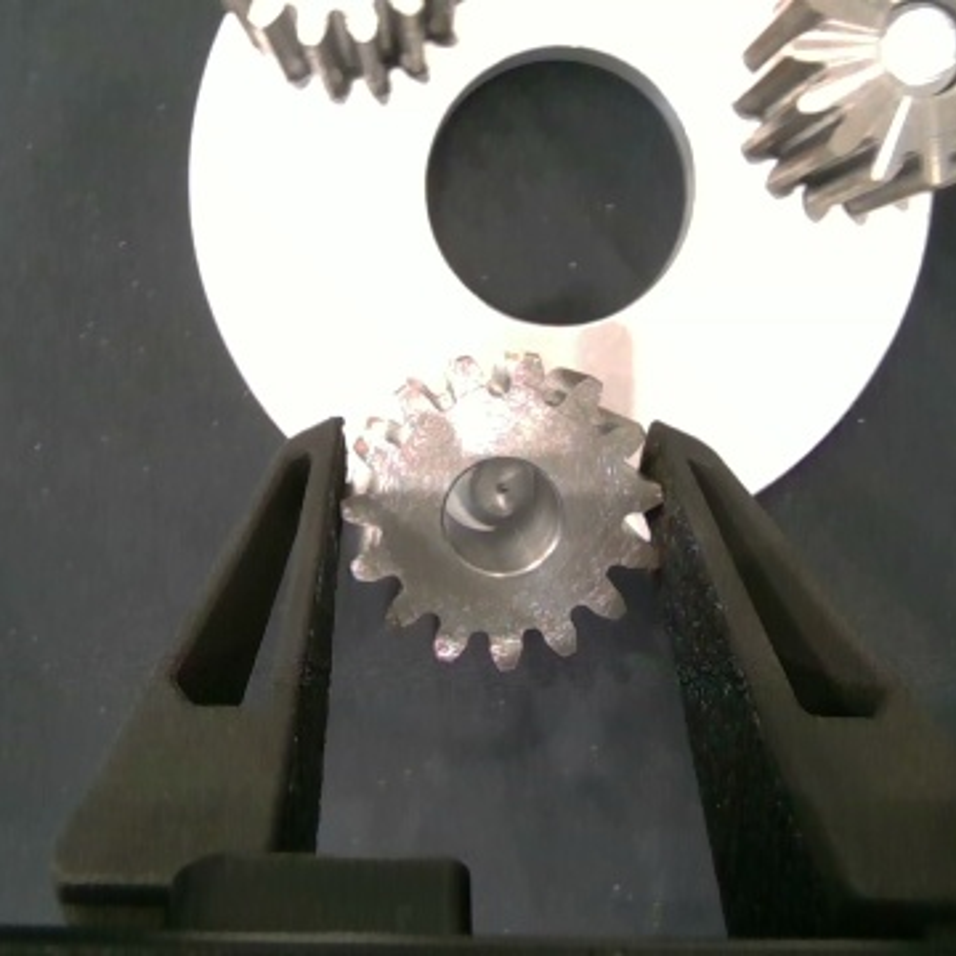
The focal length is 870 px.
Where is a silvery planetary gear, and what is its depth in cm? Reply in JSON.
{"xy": [497, 519], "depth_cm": 11.5}
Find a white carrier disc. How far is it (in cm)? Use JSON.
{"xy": [797, 317], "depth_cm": 16.5}
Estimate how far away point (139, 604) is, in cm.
17.8
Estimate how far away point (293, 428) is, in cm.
16.7
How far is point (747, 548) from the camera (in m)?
0.098
